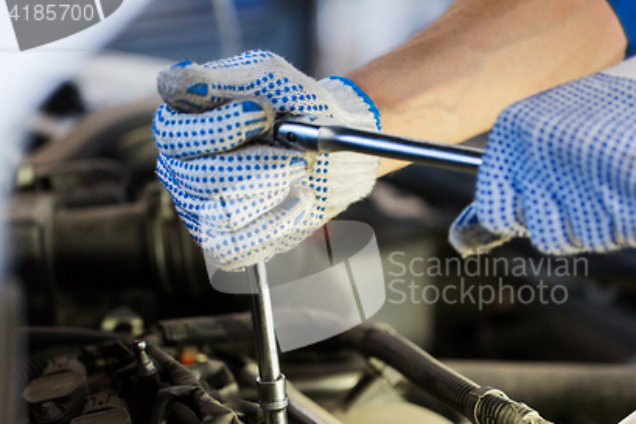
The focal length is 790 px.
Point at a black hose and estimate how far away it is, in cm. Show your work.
Pixel: (411, 364)
Endpoints: (352, 330), (468, 395)
Span in pixels = sqrt((468 - 352)**2 + (395 - 330)**2) = 133 px
Actual span ~ 8.8 cm
Depth = focal length * actual span / span in pixels = 790 * 8.8 / 133 = 52.3 cm
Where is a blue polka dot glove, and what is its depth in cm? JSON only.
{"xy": [611, 149], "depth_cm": 33.4}
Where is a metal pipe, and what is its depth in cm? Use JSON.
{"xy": [266, 350], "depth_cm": 41.9}
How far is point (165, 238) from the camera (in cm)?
64.0
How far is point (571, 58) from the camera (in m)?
0.58
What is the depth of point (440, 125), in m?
0.55
